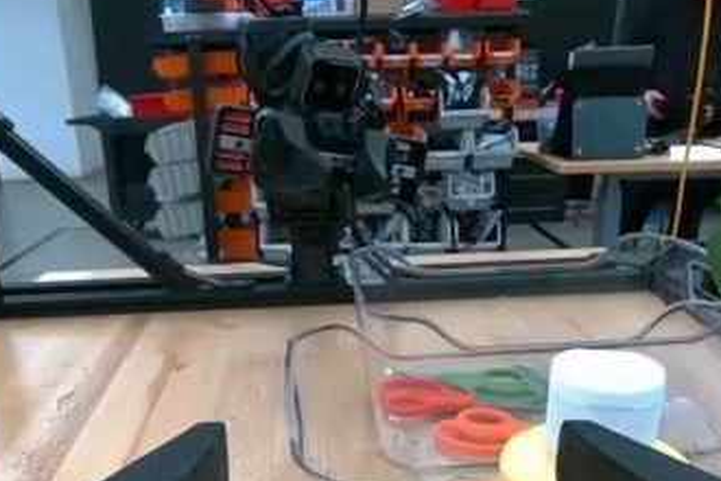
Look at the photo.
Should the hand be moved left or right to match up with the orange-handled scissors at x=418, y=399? Pretty sure it's right.
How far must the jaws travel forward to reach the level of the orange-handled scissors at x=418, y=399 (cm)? Still 37.5 cm.
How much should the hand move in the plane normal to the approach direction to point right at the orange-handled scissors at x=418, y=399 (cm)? The gripper should go 5.9 cm right and 17.8 cm down.
